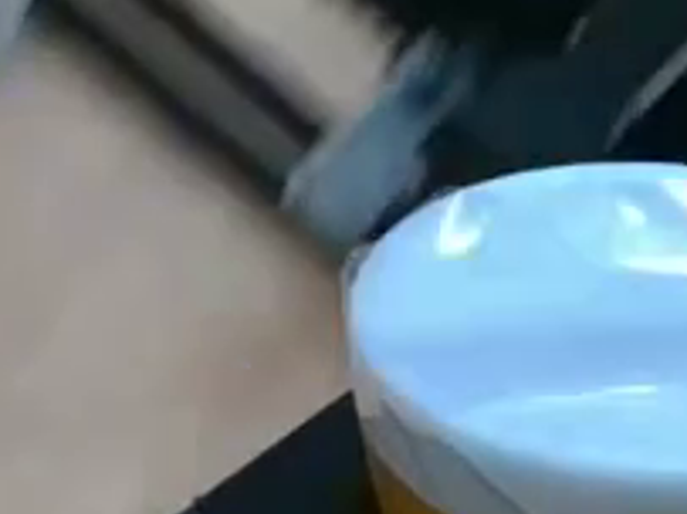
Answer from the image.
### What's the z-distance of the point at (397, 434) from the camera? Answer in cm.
roughly 6.9 centimetres

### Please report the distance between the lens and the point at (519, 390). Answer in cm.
roughly 6.4 centimetres

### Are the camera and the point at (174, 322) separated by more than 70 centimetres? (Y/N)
N

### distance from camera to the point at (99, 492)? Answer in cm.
roughly 49.7 centimetres

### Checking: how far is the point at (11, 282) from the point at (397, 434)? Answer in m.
roughly 0.484 metres

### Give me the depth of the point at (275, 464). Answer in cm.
roughly 8.5 centimetres

